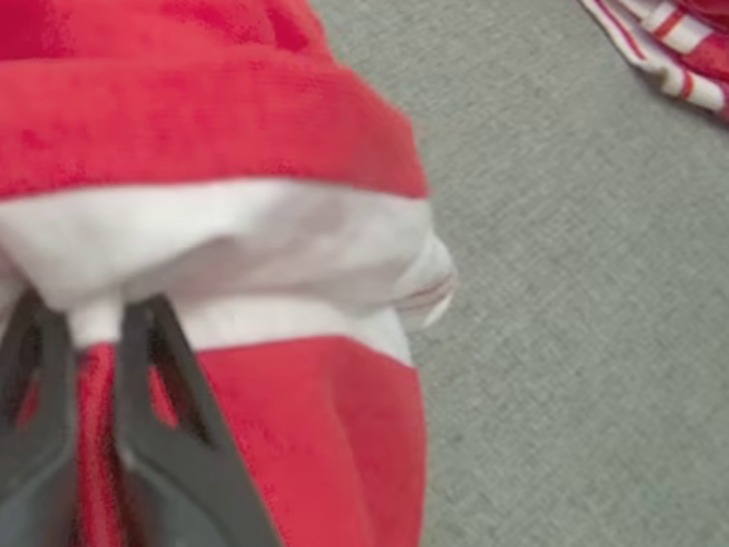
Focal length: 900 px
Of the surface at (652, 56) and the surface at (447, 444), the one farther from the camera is the surface at (652, 56).
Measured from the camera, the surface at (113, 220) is 9.4 cm away.
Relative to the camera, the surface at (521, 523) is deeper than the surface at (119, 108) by 11.1 cm.
